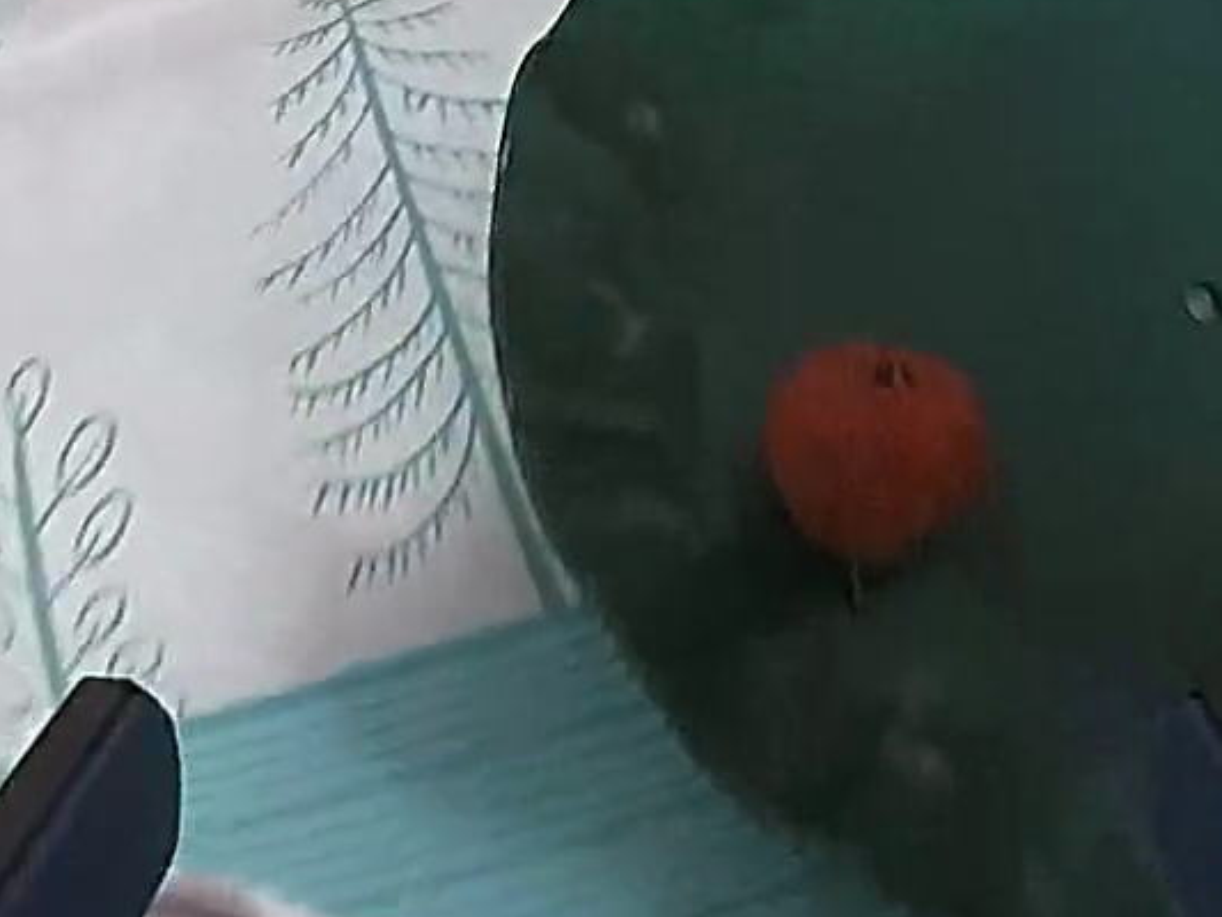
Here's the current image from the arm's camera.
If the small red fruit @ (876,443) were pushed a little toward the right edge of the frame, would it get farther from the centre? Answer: Yes
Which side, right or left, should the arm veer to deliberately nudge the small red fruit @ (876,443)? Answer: Right
